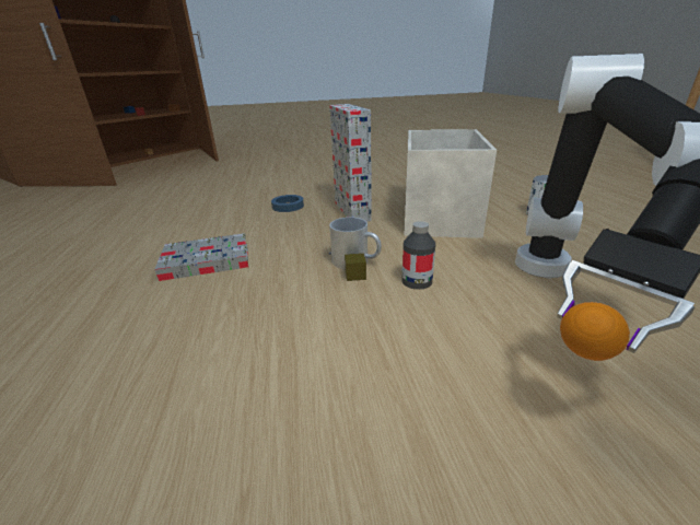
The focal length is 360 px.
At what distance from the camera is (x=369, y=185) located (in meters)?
0.993

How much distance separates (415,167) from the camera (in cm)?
86.1

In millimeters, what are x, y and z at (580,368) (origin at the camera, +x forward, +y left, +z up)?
(524, -336, -154)

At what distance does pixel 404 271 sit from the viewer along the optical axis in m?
0.724

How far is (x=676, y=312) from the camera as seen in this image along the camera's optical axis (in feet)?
1.177

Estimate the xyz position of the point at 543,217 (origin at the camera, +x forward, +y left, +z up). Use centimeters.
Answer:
(70.1, -37.7, 8.9)

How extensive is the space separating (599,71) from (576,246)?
46.6cm

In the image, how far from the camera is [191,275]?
0.798 m

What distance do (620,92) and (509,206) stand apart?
2.102ft

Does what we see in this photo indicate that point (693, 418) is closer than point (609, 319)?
No

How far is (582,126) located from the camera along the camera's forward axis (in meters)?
0.561

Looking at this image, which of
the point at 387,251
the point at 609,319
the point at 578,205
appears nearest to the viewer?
the point at 609,319

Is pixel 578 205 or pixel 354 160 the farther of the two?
pixel 354 160

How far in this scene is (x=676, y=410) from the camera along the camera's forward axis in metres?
0.456

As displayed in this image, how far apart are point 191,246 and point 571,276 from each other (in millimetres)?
781

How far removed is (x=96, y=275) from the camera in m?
0.819

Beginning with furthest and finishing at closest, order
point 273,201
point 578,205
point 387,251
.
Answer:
point 273,201
point 387,251
point 578,205

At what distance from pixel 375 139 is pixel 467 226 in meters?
1.457

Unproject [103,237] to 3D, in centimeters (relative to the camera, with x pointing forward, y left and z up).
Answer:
(100.5, 69.1, 6.9)

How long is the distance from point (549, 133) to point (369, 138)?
1.747 meters

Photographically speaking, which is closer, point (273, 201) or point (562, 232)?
point (562, 232)

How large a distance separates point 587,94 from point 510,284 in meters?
0.355

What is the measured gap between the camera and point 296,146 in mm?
2101
